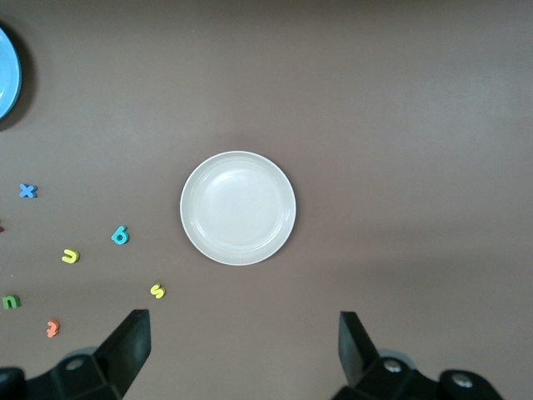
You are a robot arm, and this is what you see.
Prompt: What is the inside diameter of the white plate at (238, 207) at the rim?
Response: around 18.7 cm

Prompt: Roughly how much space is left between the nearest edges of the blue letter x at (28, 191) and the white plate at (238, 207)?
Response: around 26.8 cm

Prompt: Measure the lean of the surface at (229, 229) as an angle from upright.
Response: around 90 degrees

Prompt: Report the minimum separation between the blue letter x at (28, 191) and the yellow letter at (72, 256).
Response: around 10.7 cm

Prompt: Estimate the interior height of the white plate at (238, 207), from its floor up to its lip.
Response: around 1.7 cm

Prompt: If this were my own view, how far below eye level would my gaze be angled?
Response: around 84 degrees

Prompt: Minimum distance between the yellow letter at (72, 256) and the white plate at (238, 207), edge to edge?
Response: around 20.8 cm

